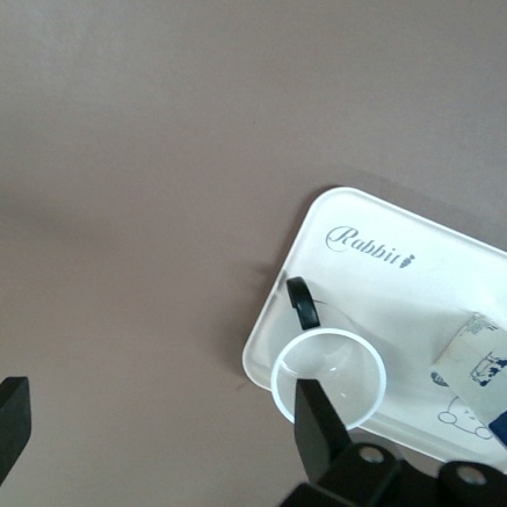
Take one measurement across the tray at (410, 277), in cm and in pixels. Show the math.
Real size ≈ 22.4 cm
Opposite edges: (370, 430), (452, 231)
Apparent size = √((452 − 370)² + (430 − 231)²) = 215 px
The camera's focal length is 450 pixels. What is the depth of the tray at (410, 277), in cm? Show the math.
Distance = focal length × real size / apparent size = 450 × 22.4 / 215 = 46.9 cm
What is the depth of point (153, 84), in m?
0.430
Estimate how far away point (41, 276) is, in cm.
47.2
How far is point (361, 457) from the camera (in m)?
0.103
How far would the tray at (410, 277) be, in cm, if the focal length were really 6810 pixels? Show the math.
Distance = focal length × real size / apparent size = 6810 × 22.4 / 215 = 709.5 cm
